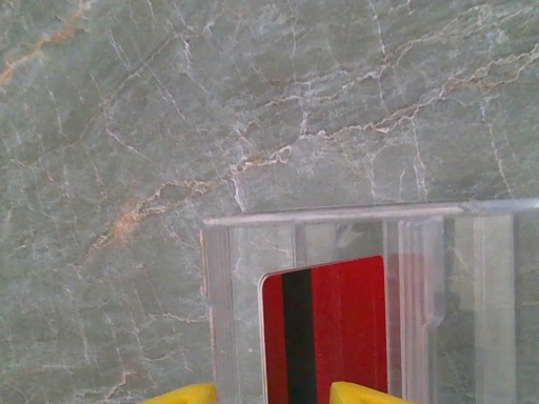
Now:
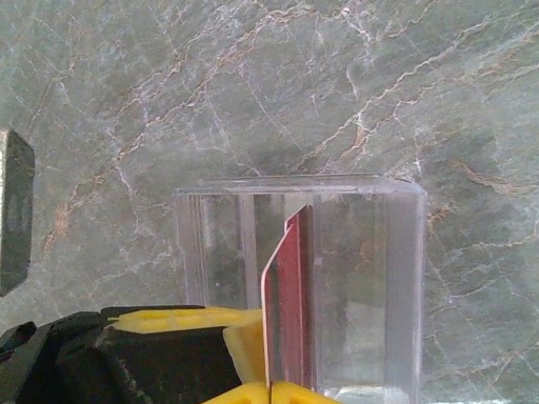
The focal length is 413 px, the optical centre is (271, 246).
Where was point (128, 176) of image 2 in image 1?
[248, 196]
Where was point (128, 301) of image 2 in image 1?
[191, 359]
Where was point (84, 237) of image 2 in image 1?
[153, 254]
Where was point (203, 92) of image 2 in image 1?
[410, 118]
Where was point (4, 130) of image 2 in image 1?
moved
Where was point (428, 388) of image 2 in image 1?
out of view
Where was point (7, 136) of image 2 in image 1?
moved
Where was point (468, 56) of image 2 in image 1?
out of view
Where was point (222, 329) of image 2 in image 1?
moved
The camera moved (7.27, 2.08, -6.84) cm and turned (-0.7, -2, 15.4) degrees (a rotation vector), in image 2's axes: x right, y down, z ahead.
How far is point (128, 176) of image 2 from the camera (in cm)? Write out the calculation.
Same point in image 1: (248, 196)
Lens distortion: small
With the camera's turn undone = (248, 196) rotated by (0.7, 2, -15.4) degrees = (249, 197)
Disparity in x = 249 - 128 = 121 px
Pixels from centre = 249 - 271 = -22 px
Depth = (focal length * move right - pixels from centre * move ahead) / disparity = (413 * 7.27 - (-22) * (-6.84)) / 121 = (3002.51 - 150.48) / 121 = 2852.03 / 121 = 23.6 cm
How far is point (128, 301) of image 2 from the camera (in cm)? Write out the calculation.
Same point in image 1: (191, 359)
Lens distortion: small
With the camera's turn undone = (191, 359) rotated by (0.7, 2, -15.4) degrees = (238, 368)
Disparity in x = 238 - 128 = 110 px
Pixels from centre = 238 - 271 = -33 px
Depth = (focal length * move right - pixels from centre * move ahead) / disparity = (413 * 7.27 - (-33) * (-6.84)) / 110 = (3002.51 - 225.72) / 110 = 2776.79 / 110 = 25.2 cm
